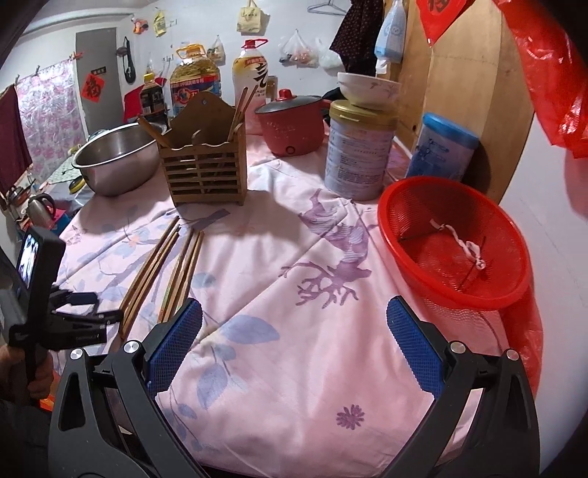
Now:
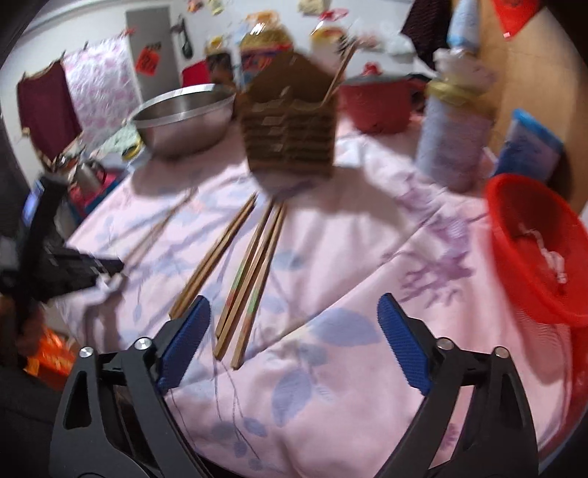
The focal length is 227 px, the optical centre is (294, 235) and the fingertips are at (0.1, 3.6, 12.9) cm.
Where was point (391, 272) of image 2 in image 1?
[289, 281]
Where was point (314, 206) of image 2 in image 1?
[226, 232]
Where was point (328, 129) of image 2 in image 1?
[234, 164]
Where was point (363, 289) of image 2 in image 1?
[263, 298]
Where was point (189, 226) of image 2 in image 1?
[128, 258]
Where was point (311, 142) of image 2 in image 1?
[221, 176]
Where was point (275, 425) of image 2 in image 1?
[201, 408]
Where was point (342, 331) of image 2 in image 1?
[246, 333]
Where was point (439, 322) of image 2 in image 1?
[334, 320]
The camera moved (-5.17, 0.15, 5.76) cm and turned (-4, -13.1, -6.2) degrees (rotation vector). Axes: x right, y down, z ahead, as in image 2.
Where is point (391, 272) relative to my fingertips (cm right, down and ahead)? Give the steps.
Match in image 1: (289, 281)
Lens distortion: too large to triangulate
Estimated depth ~ 22.5 cm
Right of the camera ~ 10.3 cm
Down from the camera ~ 4.0 cm
From the fingertips = (right, down, depth) - fingertips = (10.3, 4.0, 22.5) - (0.1, 3.6, 12.9) = (10.2, 0.4, 9.6) cm
Between the fingers? no
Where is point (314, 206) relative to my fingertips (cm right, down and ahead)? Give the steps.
Match in image 1: (226, 232)
Lens distortion: too large to triangulate
Estimated depth ~ 30.2 cm
Right of the camera = (x - centre x) * depth / focal length = (314 - 294) * 30.2 / 227 = 2.7 cm
Down from the camera = (y - centre y) * depth / focal length = (206 - 235) * 30.2 / 227 = -3.9 cm
From the fingertips = (right, down, depth) - fingertips = (2.7, -3.9, 30.2) - (0.1, 3.6, 12.9) = (2.6, -7.5, 17.3) cm
Between the fingers? no
